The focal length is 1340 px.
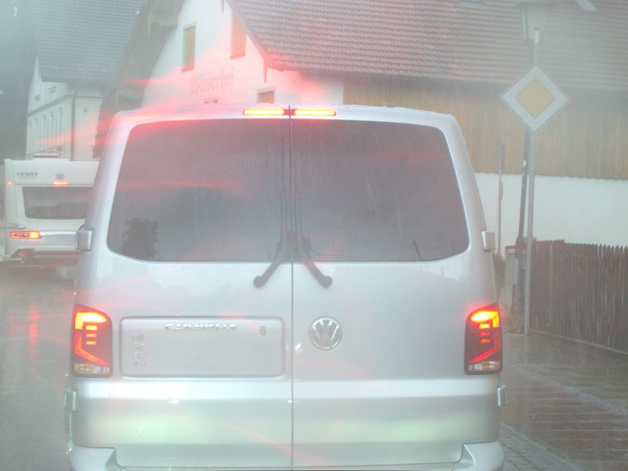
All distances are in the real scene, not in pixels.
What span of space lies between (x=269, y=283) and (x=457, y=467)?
40.8 inches

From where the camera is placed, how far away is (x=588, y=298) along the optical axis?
14.4m

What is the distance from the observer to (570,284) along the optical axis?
14.8 meters

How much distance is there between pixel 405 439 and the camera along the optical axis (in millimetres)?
5303

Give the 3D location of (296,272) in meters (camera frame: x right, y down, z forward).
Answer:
(-0.07, 0.14, 5.26)

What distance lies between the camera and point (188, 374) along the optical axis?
17.2 feet

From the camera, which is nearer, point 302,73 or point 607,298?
point 607,298

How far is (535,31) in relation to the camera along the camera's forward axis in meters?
35.8

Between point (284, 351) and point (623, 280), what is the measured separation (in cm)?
876

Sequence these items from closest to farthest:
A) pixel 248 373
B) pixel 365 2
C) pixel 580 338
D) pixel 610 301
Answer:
pixel 248 373, pixel 610 301, pixel 580 338, pixel 365 2

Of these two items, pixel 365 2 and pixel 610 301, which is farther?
pixel 365 2

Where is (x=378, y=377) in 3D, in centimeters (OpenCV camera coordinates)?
(26, 56, 531)

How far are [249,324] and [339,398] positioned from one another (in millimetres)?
455

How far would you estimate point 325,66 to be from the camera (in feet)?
104

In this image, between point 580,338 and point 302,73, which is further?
point 302,73

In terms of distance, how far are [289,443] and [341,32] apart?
28595 mm

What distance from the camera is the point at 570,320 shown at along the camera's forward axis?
48.4ft

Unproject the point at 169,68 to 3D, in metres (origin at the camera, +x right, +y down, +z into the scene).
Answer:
(-4.50, -5.16, 41.79)

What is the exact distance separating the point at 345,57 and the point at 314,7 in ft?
8.13

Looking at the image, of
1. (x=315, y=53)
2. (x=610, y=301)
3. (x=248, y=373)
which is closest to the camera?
(x=248, y=373)

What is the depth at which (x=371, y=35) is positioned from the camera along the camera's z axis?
33.6m

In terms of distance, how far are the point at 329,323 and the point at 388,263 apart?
0.33 meters

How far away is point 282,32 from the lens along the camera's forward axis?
3248 centimetres
